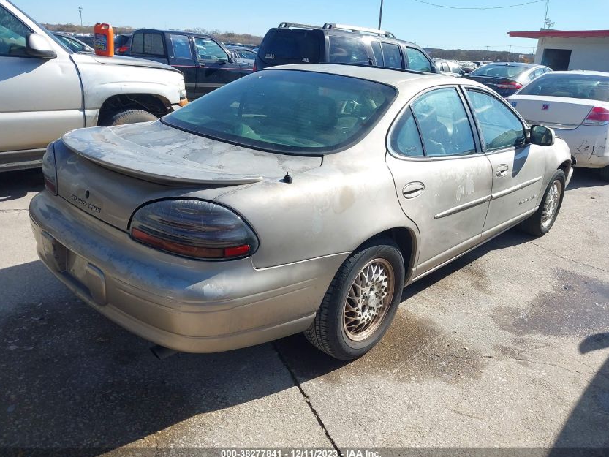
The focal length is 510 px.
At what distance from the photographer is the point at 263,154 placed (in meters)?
2.69

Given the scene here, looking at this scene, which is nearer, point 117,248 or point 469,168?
point 117,248

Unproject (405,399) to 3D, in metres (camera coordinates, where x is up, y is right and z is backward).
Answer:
(-0.90, 0.53, -2.69)

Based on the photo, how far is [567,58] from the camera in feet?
83.6

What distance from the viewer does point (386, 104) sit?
3.08 meters

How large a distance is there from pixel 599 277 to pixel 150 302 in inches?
157

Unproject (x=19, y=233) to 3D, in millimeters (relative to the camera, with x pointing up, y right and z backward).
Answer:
(-42, -2353, -4219)

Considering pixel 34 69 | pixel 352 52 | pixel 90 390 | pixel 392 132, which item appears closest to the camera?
pixel 90 390

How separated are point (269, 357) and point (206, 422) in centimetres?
62

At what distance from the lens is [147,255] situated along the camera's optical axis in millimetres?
2236

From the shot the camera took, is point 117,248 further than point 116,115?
No

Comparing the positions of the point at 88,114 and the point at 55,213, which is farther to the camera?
the point at 88,114

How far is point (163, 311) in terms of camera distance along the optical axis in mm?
2171

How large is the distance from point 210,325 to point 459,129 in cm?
237

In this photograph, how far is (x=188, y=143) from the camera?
2844 mm

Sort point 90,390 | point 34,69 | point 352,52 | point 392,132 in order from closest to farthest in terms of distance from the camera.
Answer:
point 90,390
point 392,132
point 34,69
point 352,52

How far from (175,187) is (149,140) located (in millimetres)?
800

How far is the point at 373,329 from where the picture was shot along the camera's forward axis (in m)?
3.06

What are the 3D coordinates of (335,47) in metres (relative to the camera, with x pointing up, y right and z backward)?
(3.00, 0.51, -8.47)

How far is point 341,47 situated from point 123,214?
7050mm

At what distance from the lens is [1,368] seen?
2.61 metres

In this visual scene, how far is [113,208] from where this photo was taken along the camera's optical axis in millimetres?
2365

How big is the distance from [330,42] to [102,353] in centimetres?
690
